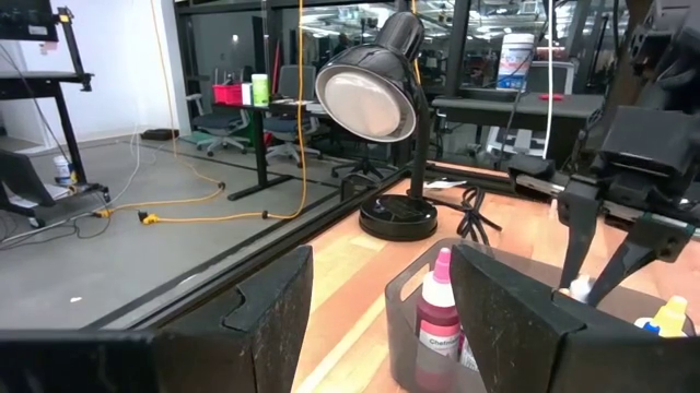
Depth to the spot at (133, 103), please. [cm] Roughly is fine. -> Approximately 411 centimeters.
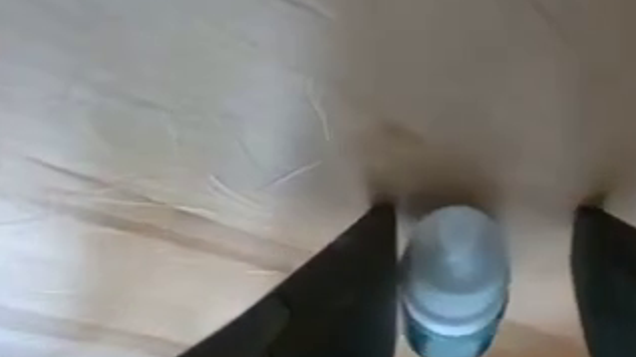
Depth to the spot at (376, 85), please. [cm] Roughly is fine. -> Approximately 7 centimeters.
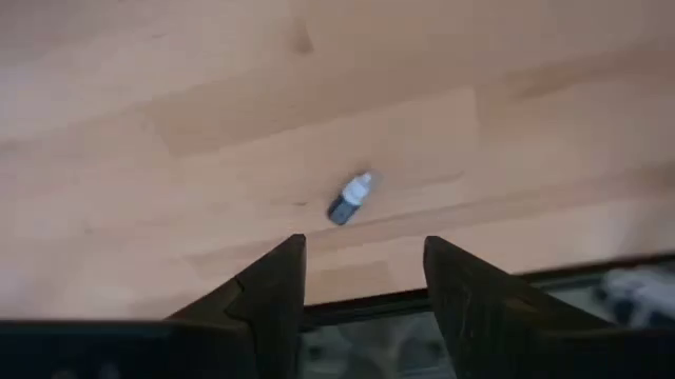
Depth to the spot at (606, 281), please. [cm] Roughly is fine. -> Approximately 31 centimeters.
